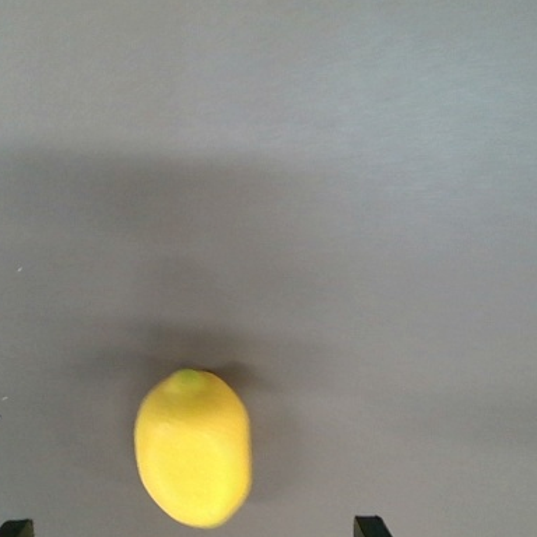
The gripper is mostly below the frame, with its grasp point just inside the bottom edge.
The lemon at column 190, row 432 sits 4 in from the gripper's fingertips.
